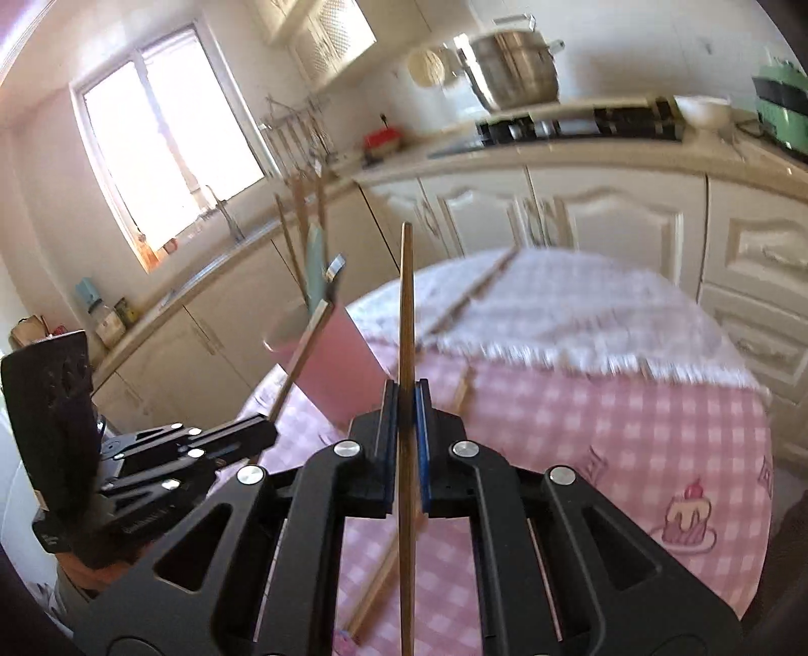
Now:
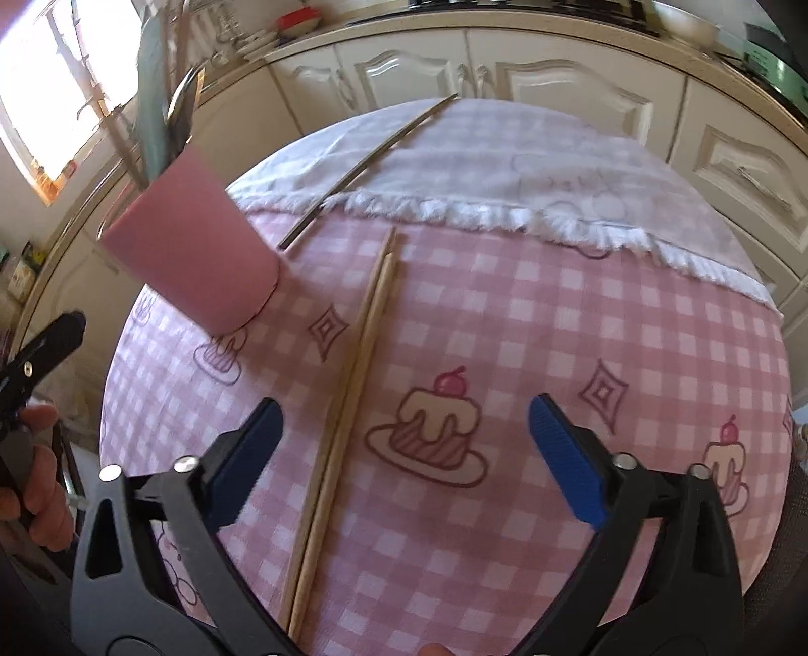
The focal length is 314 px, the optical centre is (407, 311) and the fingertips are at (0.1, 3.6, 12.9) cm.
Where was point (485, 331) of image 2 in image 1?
[520, 430]
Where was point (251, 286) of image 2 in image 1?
[371, 395]
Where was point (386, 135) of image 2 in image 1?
[466, 287]
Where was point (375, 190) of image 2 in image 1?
[458, 336]
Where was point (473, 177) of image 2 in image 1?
[525, 325]
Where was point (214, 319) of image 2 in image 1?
[342, 414]
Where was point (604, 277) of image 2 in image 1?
[603, 392]
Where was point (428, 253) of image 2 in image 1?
[490, 381]
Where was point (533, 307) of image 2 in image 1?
[551, 414]
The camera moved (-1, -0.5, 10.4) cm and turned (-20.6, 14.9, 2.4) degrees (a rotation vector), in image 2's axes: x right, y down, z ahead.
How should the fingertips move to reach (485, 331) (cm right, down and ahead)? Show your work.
Same point in image 1: (520, 430)
Lens distortion: too large to triangulate
Depth: about 14.6 cm
Right of the camera = (x - centre x) * depth / focal length = (485 - 407) * 14.6 / 314 = 3.6 cm
Down from the camera = (y - centre y) * depth / focal length = (331 - 311) * 14.6 / 314 = 0.9 cm
From the fingertips = (right, down, depth) - fingertips = (3.6, 0.9, 14.6) - (0.1, 3.6, 12.9) = (3.5, -2.7, 1.7) cm
Between the fingers? no
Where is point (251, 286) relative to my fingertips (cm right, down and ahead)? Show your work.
Same point in image 1: (371, 395)
Lens distortion: too large to triangulate
Depth: about 17.7 cm
Right of the camera: about -9.7 cm
Down from the camera: about -1.5 cm
From the fingertips = (right, down, depth) - fingertips = (-9.7, -1.5, 17.7) - (0.1, 3.6, 12.9) = (-9.8, -5.1, 4.8) cm
Between the fingers? no
